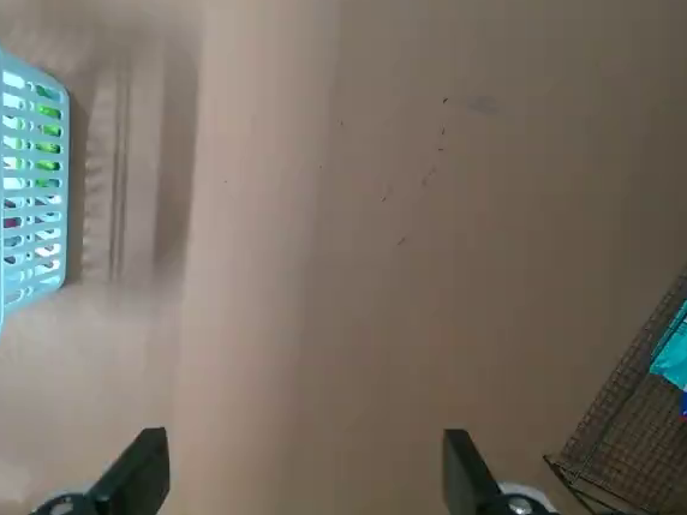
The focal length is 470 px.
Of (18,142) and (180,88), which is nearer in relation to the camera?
(18,142)

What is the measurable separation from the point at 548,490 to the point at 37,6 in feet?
2.858

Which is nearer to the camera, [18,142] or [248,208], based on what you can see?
[18,142]

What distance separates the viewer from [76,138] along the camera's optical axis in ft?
1.798

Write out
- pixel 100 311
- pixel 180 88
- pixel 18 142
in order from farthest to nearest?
pixel 100 311 > pixel 180 88 > pixel 18 142

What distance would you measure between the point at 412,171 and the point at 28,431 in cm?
60.8

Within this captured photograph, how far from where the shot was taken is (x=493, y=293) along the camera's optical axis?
58.0cm

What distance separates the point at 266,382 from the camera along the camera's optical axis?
23.44 inches

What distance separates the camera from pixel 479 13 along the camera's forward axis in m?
0.534

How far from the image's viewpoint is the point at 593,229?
22.45 inches

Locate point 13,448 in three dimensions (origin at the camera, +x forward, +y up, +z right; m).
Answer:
(0.607, -0.258, -0.445)

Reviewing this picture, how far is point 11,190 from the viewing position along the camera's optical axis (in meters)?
0.434

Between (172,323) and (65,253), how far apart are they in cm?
15.4

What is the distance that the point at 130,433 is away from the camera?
605 mm

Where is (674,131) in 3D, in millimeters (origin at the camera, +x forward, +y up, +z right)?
(554, 148, 389)

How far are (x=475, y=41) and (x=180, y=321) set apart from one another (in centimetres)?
48.6

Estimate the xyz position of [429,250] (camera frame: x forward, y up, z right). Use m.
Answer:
(0.572, 0.008, 0.105)

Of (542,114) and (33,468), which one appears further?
(33,468)

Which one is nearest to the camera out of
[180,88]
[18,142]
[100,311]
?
[18,142]

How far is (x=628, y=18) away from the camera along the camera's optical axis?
536mm

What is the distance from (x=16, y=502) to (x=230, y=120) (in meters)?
0.595

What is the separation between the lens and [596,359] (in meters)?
0.594

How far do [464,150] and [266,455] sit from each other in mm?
465
